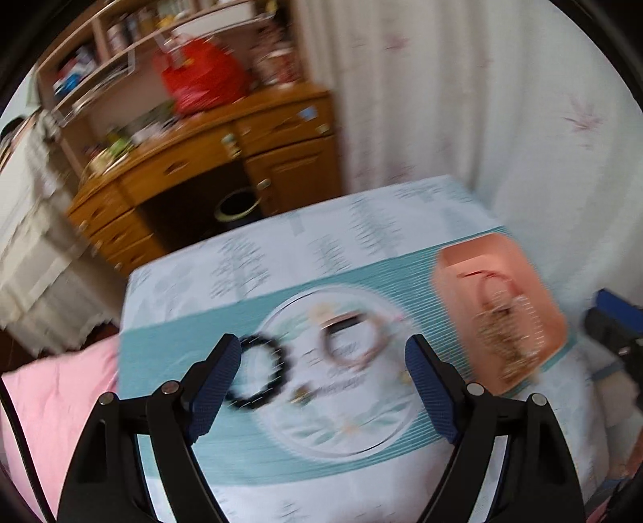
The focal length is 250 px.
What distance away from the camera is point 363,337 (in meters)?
0.27

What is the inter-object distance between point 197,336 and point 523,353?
1.351ft

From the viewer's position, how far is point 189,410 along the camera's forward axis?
6.4cm

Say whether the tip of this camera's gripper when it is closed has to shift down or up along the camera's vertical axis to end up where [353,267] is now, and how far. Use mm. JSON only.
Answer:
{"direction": "up", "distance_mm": 41}

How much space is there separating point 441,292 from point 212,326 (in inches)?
11.52

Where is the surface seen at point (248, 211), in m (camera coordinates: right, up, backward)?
(-0.339, 0.287, -1.106)

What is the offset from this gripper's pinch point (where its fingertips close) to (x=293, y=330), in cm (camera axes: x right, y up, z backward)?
(-3.2, -3.2, -15.3)

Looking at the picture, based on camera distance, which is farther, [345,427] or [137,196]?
[137,196]

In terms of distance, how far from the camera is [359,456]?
192mm

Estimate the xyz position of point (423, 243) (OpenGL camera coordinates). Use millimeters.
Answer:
(147, 42, -331)

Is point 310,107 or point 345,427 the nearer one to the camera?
point 345,427

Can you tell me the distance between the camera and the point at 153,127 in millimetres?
715

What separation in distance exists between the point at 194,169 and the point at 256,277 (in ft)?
2.20

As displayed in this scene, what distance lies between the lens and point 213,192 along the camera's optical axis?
48.34 inches

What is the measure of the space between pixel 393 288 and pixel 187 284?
0.991 ft

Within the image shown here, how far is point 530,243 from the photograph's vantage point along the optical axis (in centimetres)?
27.9

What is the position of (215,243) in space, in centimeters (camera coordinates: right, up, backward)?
(-17.5, 4.8, -38.7)

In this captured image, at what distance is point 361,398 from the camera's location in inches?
8.99

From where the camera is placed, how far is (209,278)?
347mm

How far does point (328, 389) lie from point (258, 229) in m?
0.27

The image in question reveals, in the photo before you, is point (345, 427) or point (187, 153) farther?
point (187, 153)

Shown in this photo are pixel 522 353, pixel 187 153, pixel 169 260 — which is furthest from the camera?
pixel 187 153

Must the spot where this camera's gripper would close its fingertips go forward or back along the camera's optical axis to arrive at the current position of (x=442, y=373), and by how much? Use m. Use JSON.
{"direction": "back", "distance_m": 0.050}

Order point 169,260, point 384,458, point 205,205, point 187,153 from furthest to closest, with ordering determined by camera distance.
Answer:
1. point 205,205
2. point 187,153
3. point 169,260
4. point 384,458

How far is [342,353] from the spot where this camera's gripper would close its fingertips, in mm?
142

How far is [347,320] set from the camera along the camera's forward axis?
281 millimetres

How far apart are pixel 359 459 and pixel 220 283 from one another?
0.950 ft
